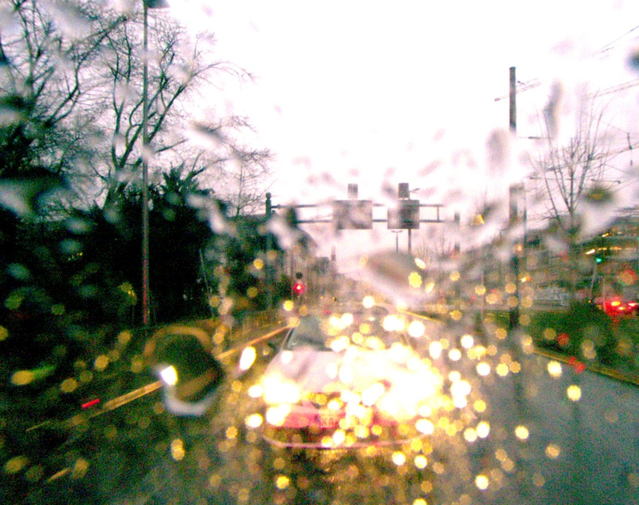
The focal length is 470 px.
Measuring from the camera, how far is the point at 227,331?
655 inches

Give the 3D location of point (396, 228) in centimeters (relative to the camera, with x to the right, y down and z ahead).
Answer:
(463, -133, 2805)

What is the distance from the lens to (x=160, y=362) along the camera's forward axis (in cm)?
1109

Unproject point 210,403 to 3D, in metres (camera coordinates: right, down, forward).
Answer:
(-1.74, 2.47, 7.64)

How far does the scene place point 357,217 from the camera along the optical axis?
92.5ft

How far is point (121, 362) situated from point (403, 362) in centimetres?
637

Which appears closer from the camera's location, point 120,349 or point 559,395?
point 559,395

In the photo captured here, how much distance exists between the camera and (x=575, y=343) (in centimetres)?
1212

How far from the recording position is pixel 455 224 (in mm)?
27317

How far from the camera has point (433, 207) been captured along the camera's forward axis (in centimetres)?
2761

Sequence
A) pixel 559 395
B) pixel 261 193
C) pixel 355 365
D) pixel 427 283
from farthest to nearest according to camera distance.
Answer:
pixel 427 283 > pixel 261 193 > pixel 559 395 > pixel 355 365

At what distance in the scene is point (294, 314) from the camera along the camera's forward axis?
109ft

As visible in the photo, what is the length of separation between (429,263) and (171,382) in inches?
1387

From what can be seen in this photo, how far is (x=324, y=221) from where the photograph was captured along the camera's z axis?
28.0m

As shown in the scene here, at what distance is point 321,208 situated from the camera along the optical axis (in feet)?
92.2

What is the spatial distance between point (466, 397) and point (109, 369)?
642 cm

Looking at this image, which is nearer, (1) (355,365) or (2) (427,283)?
(1) (355,365)

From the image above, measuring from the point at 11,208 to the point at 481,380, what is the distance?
9524mm

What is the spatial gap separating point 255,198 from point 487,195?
14.3 m

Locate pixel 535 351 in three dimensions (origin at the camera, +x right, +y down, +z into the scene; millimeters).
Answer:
(5526, 2518, 11455)

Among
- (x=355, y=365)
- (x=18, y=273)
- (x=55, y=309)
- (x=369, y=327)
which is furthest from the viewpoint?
(x=55, y=309)

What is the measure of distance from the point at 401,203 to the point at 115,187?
16.6 metres

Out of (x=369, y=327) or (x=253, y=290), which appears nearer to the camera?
(x=369, y=327)
